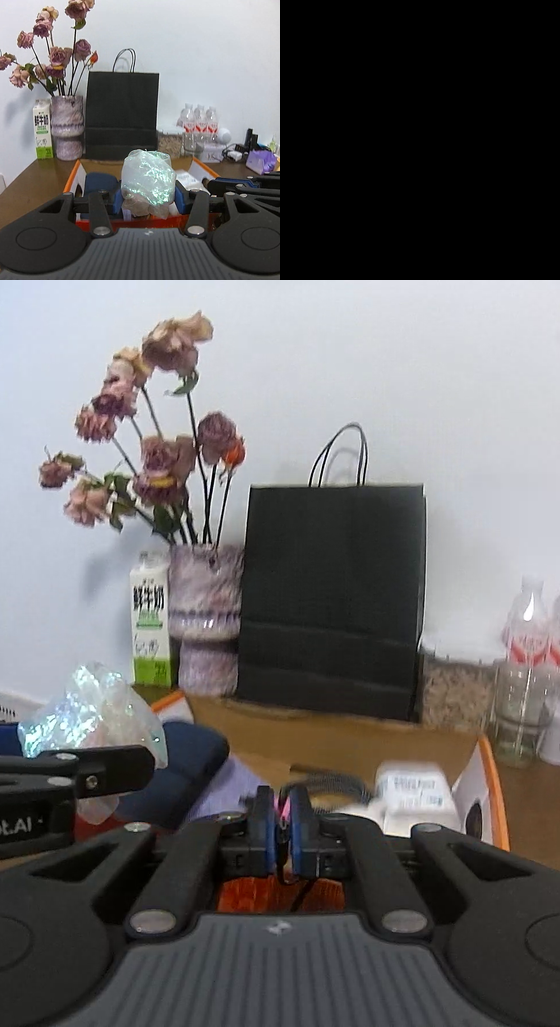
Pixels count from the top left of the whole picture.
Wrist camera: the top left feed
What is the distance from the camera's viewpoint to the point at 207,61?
24.98 inches

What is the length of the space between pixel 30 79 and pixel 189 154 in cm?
64.5

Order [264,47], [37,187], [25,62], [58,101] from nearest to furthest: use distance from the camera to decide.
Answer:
[37,187] < [58,101] < [25,62] < [264,47]

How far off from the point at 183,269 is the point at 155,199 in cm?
8.1

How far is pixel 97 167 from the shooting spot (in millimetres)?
413

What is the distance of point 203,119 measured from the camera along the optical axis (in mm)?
675

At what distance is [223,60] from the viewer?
63.8 cm

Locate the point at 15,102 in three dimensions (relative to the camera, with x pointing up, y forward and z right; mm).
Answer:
(182, 583, -597)

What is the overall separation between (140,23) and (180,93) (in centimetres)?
36.8

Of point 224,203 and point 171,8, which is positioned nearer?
point 224,203

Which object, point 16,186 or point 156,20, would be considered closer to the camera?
point 16,186

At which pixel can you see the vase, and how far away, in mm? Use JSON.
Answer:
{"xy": [67, 126], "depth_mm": 524}

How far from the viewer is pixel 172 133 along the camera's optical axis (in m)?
0.587

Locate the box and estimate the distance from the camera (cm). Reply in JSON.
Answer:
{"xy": [71, 183], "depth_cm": 29.5}

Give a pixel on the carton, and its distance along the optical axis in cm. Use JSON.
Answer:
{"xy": [42, 129], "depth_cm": 53.9}

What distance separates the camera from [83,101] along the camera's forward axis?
563 millimetres

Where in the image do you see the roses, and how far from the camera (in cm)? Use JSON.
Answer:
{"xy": [43, 28], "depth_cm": 30.9}

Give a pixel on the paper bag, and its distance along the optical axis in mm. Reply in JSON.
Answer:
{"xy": [122, 112], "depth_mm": 553}

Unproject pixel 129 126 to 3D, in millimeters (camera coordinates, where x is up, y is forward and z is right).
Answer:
(48, 565, -37)

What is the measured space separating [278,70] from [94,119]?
1119mm

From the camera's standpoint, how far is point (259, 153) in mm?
507

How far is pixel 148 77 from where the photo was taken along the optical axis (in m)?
0.526

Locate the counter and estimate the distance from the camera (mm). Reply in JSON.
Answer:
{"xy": [21, 185], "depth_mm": 362}
